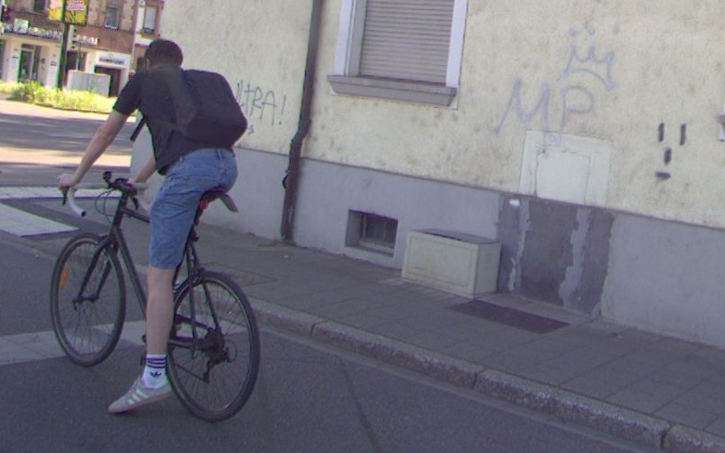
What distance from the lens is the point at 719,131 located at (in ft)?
21.3

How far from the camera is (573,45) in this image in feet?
23.9

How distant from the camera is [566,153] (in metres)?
7.34

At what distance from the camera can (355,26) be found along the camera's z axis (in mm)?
8859

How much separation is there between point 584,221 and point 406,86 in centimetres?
215

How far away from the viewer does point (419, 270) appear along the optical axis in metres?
7.74

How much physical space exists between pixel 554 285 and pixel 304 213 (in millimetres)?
2903

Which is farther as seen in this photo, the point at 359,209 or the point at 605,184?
the point at 359,209

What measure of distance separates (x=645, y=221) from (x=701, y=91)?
1.08m

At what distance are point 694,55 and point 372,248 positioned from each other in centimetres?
366

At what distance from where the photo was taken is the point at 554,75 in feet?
24.3

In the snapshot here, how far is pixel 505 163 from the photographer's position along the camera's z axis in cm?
774

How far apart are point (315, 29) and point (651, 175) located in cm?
381

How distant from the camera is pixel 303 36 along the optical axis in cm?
928

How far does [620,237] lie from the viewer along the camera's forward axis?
22.8 feet

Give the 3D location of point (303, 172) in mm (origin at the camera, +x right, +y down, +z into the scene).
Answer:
(-559, -523, 9170)

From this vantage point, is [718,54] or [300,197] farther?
[300,197]

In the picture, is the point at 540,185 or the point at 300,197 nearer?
the point at 540,185

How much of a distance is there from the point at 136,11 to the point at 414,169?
6448cm

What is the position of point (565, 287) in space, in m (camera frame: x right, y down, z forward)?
(1.67, 0.49, 7.27)

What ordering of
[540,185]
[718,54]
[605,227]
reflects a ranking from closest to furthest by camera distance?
[718,54] → [605,227] → [540,185]

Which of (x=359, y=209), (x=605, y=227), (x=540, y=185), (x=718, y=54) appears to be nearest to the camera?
(x=718, y=54)

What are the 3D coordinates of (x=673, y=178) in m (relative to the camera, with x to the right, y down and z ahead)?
(2.44, -0.34, 6.73)
